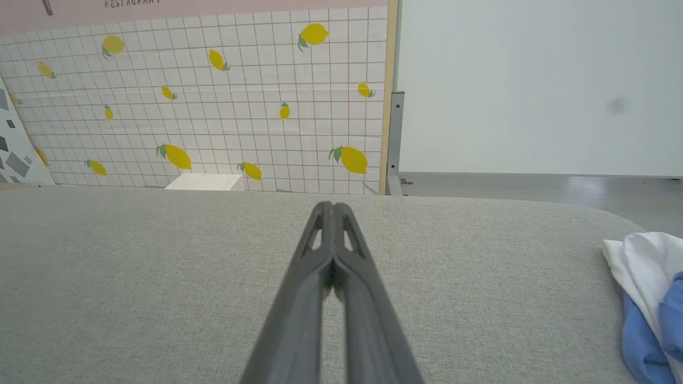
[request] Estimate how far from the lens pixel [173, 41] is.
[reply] About 0.806 m.
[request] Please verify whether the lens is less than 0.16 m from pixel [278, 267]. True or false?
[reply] False.
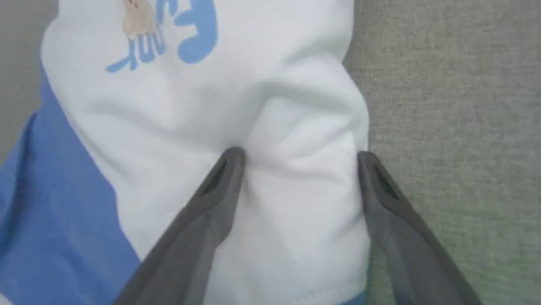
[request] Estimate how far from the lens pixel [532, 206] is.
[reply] About 0.080 m.
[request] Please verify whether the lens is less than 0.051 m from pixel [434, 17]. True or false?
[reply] False.
